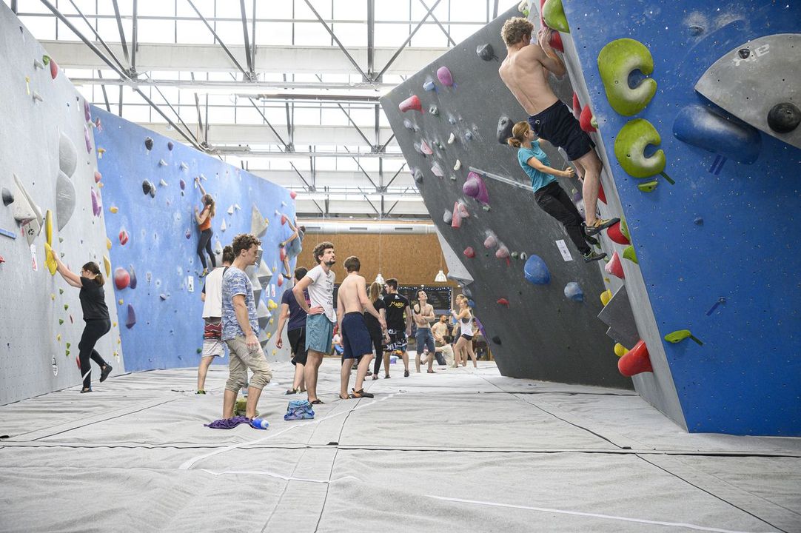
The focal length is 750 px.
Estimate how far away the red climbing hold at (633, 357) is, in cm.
504.3
